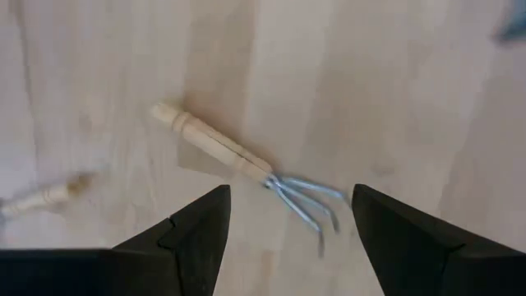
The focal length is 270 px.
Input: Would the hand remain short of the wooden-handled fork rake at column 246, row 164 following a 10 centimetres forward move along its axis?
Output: No
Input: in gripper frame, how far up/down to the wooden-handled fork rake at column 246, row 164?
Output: 2.2 centimetres down
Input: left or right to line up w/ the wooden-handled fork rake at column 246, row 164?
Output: Left
